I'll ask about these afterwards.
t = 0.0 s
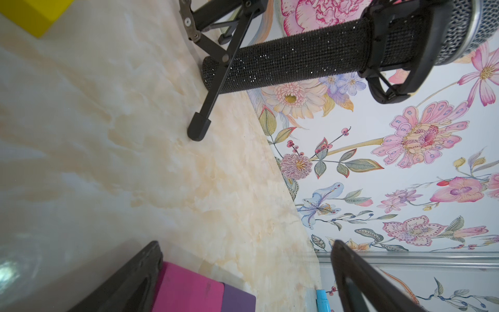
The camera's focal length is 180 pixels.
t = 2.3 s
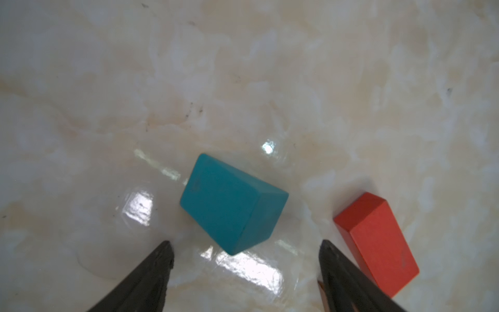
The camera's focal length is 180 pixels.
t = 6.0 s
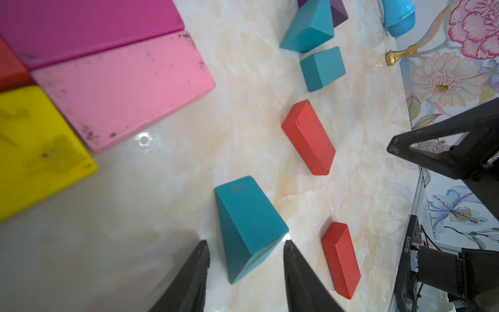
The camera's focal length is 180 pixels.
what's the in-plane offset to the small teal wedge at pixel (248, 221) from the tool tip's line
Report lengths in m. Needs 0.001 m to the right and 0.014 m up to point at the small teal wedge at pixel (248, 221).
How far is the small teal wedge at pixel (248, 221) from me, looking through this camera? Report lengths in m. Estimated at 0.095 m.
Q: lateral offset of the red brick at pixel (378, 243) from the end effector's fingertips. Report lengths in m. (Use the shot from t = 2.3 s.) Probably 0.078 m to the right.
